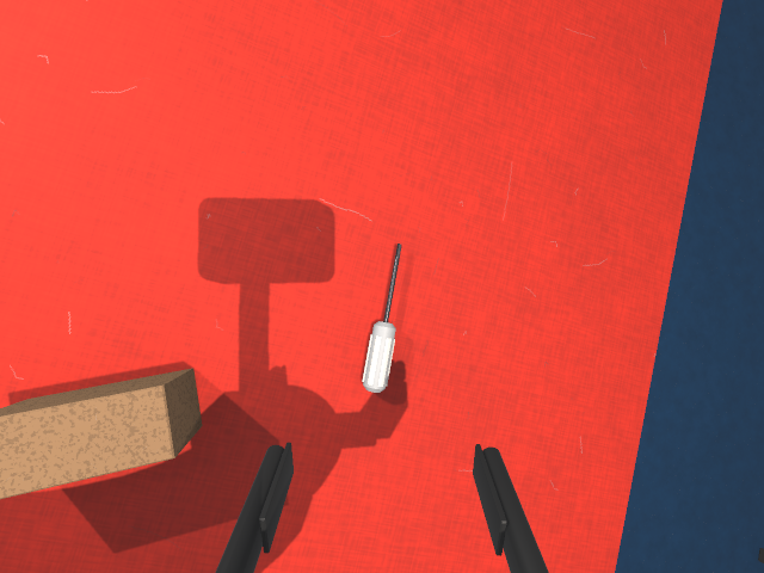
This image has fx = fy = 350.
Depth-wise, along the approach, the box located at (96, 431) lies in front of the fingers by 34 millimeters.
The axial distance from the jaws to the screwdriver is 108 millimeters.
Laterally, the box lies away from the gripper tips by 139 millimeters left.
